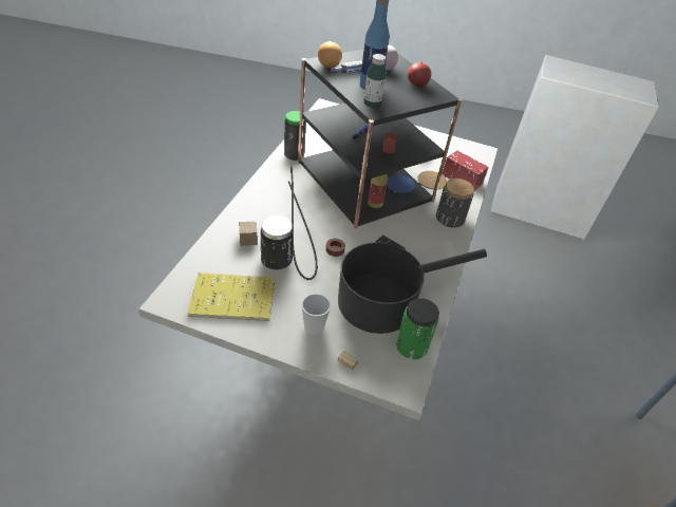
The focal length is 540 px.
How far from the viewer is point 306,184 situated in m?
1.67

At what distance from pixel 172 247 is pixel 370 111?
1515mm

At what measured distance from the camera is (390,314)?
4.045 ft

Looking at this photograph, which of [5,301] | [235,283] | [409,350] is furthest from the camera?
[5,301]

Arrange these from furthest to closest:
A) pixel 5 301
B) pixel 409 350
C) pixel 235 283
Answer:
pixel 5 301 > pixel 235 283 > pixel 409 350

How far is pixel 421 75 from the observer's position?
1409 millimetres

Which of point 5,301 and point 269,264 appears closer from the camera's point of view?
point 269,264

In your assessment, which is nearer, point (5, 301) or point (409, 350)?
point (409, 350)

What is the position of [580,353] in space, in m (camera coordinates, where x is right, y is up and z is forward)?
(1.054, -0.434, 2.305)

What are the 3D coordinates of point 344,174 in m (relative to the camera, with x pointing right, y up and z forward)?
(0.022, 0.248, 1.695)

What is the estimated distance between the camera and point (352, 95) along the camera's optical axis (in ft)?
4.54

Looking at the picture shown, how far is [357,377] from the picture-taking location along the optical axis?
119.4cm

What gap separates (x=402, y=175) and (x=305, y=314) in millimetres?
692

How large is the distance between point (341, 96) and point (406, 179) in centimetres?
41.2

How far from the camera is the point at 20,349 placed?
209.4cm

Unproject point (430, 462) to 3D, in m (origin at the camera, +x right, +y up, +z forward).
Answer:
(0.329, -0.743, 1.905)

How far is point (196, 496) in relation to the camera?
1.76 metres

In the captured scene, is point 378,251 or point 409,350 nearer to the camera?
point 409,350

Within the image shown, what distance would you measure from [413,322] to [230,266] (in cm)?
51.5

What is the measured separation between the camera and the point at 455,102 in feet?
4.66

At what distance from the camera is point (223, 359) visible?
2.13 m

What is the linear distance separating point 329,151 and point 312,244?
437mm

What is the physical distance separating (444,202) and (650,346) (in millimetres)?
1479
